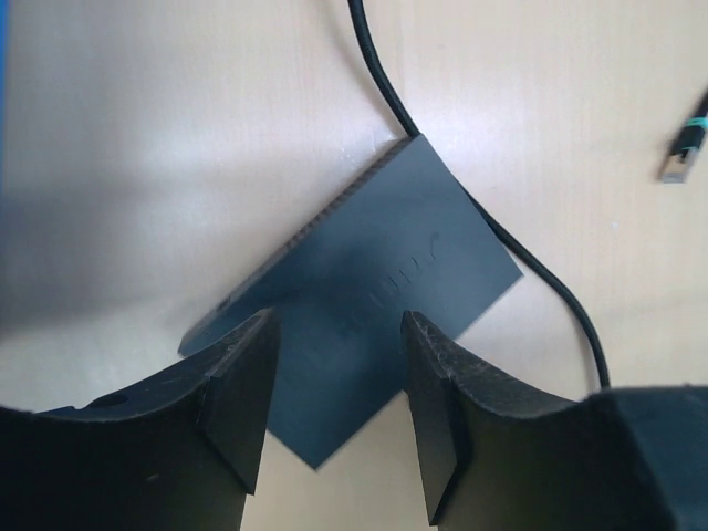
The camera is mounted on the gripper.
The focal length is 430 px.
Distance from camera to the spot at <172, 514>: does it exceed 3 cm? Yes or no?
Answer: Yes
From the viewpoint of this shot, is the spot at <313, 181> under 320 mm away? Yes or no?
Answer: Yes
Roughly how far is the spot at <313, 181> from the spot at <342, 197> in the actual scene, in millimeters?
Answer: 20 mm
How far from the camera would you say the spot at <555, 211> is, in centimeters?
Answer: 27.2 cm
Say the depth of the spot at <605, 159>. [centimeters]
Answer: 27.4 cm
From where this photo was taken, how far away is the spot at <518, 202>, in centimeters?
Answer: 26.4 cm
